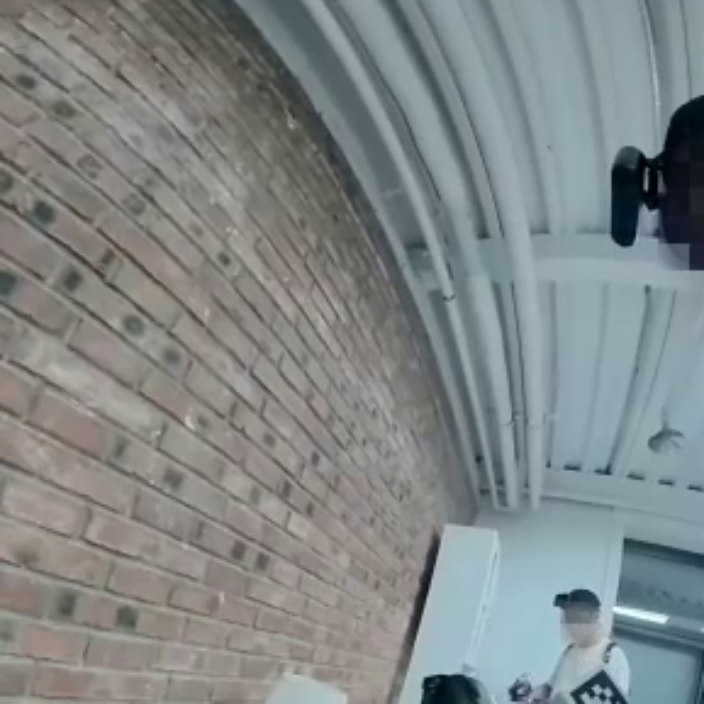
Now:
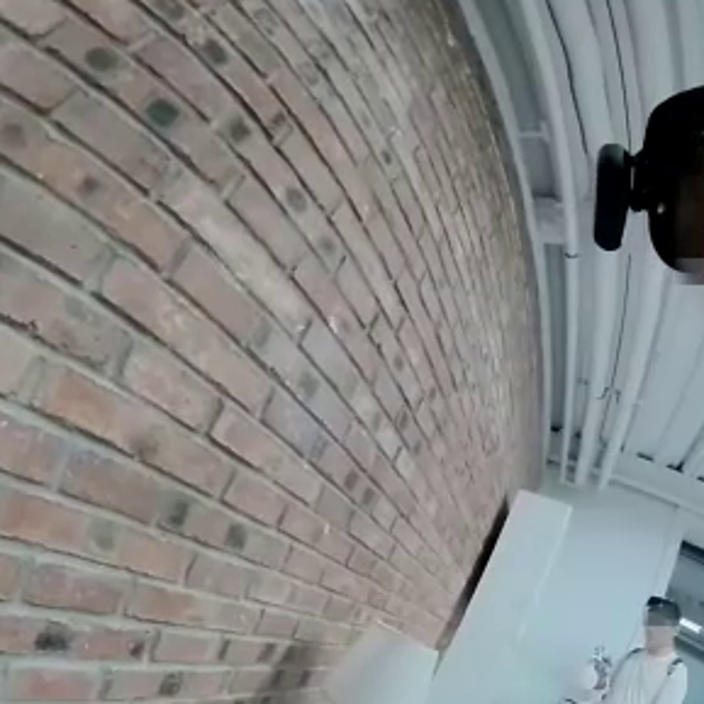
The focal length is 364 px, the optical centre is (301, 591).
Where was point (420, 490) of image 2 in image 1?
[324, 546]
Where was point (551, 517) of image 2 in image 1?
[481, 544]
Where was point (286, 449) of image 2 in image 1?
[162, 537]
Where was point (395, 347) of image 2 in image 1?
[262, 426]
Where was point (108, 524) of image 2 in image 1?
[7, 622]
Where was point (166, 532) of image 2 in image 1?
[59, 622]
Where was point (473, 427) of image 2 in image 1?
[375, 478]
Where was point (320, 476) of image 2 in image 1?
[203, 553]
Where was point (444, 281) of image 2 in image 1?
[308, 355]
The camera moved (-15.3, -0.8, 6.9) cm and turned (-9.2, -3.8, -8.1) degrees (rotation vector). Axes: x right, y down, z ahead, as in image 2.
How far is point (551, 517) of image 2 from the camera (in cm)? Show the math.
Match in image 1: (481, 544)
Lens distortion: too large to triangulate
Depth by eye ≈ 154.5 cm
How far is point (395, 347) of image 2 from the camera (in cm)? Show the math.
Match in image 1: (262, 426)
Lens distortion: too large to triangulate
Depth by eye ≈ 59.7 cm
